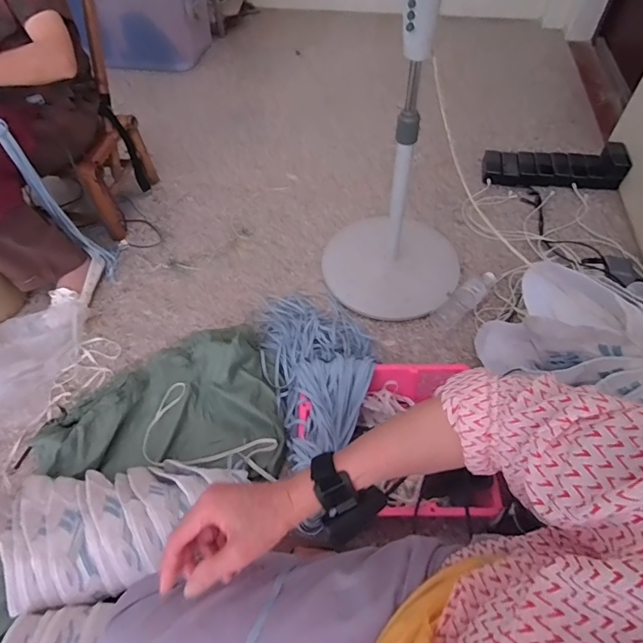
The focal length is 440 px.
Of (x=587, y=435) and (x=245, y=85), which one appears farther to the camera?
(x=245, y=85)

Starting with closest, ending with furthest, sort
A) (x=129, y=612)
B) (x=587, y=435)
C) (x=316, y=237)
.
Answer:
(x=587, y=435) < (x=129, y=612) < (x=316, y=237)

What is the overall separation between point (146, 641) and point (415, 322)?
959 mm

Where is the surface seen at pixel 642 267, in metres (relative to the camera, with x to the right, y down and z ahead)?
(1.045, -0.175, 1.406)

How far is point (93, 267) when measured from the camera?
1.273m

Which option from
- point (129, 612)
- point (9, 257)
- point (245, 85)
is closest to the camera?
point (129, 612)

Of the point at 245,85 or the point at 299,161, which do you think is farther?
the point at 245,85

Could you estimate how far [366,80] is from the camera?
200.2 centimetres

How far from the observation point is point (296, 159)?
1653 mm

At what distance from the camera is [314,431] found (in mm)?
873

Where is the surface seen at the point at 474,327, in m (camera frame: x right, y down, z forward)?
(0.422, 0.015, 1.200)

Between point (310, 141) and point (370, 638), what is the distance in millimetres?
1724

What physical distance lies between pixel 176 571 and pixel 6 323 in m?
1.086

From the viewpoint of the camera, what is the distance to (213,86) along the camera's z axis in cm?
208.7

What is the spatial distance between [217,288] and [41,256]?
45.2 cm

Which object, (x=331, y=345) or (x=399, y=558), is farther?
(x=331, y=345)

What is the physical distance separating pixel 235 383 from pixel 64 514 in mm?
392

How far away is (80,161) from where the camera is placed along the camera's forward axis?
1206mm

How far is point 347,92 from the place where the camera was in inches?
77.50

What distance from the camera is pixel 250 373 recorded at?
1.036 meters

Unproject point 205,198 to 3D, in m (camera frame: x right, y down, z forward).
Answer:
(-0.415, -0.441, 1.545)

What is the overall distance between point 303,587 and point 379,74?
84.48 inches

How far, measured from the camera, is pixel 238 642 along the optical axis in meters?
0.416
